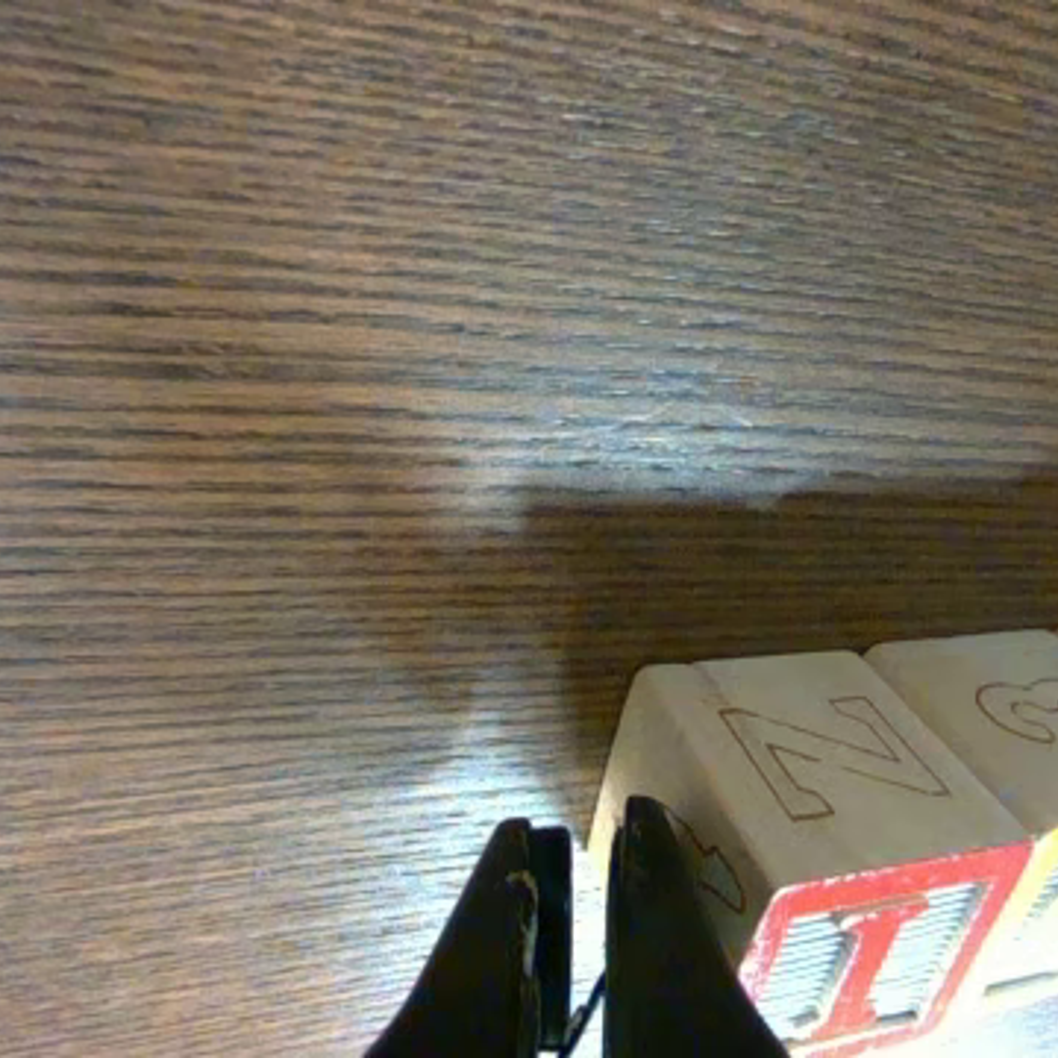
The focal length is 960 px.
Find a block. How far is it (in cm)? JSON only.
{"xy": [856, 847], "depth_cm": 8.4}
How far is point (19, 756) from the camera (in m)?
0.086
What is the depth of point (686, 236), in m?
0.081
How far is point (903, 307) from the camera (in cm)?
9.1
